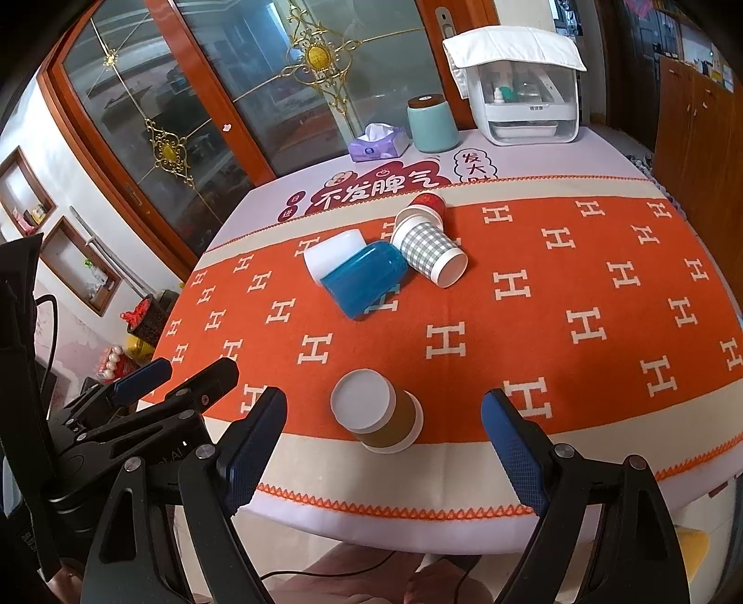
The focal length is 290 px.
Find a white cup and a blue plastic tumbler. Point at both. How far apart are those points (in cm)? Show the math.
White cup: at (331, 252), depth ≈ 41.0 cm
Blue plastic tumbler: at (370, 273), depth ≈ 36.6 cm
Offset in the image plane ≈ 7.3 cm
Depth offset = 41.0 - 36.6 = 4.4 cm
Straight-line distance = √(offset in the image plane² + depth offset²) = √(7.3² + 4.4²) = 8.5 cm
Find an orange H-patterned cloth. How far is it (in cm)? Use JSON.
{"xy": [589, 305], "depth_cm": 29.2}
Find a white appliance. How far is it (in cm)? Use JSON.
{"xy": [524, 93], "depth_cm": 43.6}
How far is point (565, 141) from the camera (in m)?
0.505
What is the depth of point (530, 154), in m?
0.513
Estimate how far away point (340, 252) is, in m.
0.409
